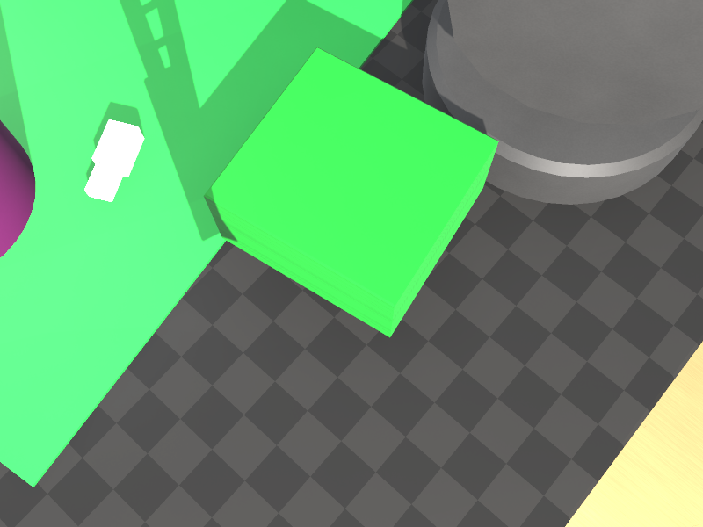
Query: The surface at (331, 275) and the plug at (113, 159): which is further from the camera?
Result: the plug at (113, 159)
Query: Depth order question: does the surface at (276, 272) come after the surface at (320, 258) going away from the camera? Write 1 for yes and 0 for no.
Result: 1
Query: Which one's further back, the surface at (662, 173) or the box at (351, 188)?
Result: the surface at (662, 173)
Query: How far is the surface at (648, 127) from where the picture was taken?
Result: 32.9 cm
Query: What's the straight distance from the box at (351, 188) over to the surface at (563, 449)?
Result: 13.9 cm
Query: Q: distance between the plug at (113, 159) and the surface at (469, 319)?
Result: 17.8 cm
